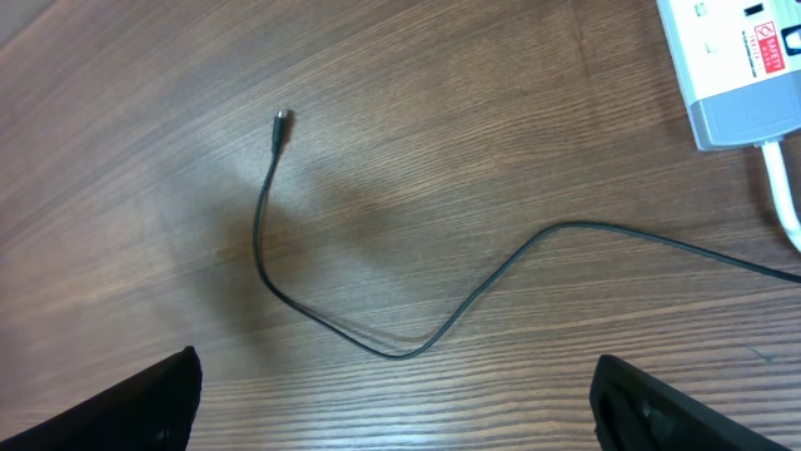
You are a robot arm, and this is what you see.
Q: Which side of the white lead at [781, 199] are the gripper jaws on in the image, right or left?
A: left
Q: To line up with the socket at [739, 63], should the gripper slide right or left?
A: right
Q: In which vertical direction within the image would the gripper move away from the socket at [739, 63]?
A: down
